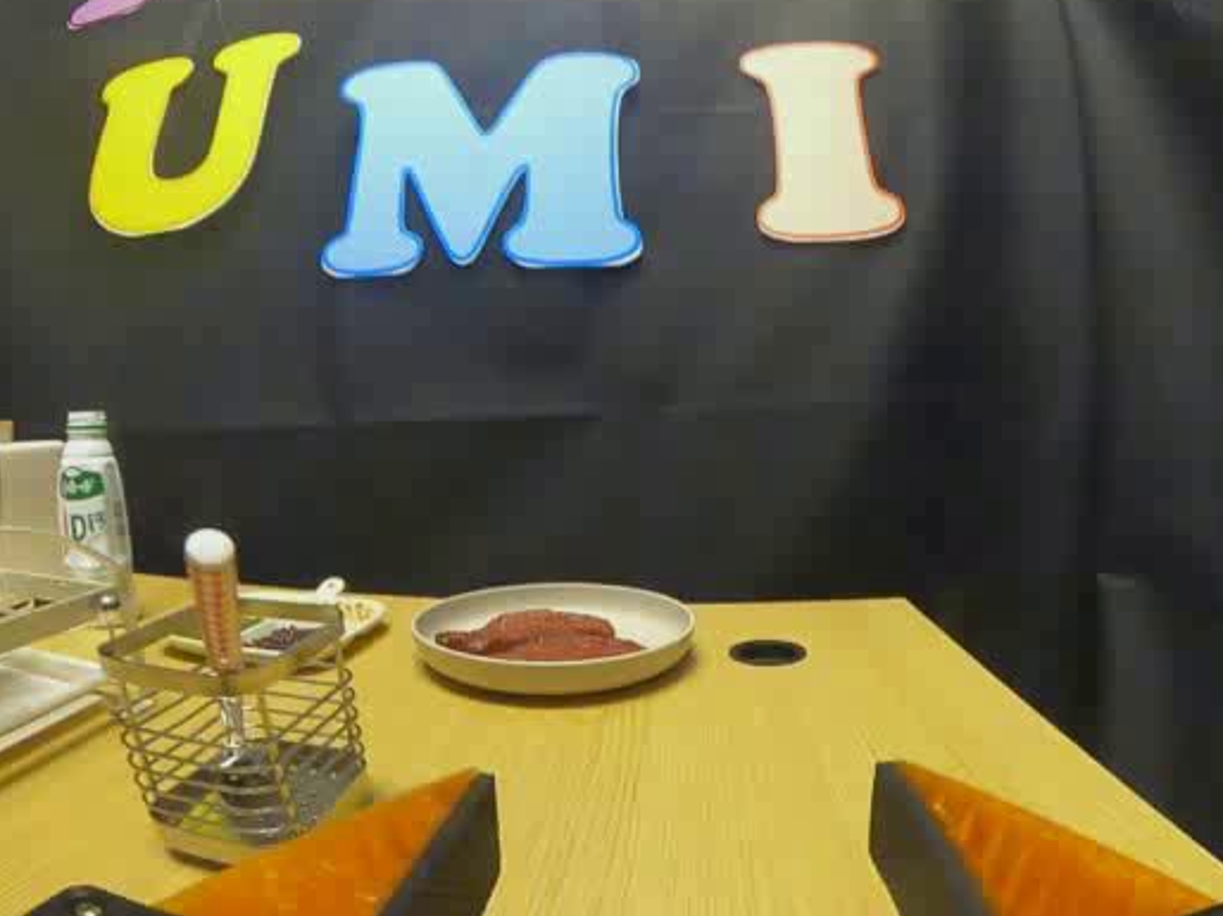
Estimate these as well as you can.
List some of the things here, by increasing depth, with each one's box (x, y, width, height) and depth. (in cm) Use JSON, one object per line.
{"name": "white plastic bottle", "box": [57, 409, 74, 169], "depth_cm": 48.9}
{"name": "white shallow bowl", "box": [412, 583, 283, 114], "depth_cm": 55.3}
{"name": "colorful letter", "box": [88, 33, 214, 205], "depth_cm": 73.3}
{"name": "colorful letter", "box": [324, 52, 318, 226], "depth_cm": 78.2}
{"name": "colorful letter", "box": [740, 43, 167, 200], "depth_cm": 80.3}

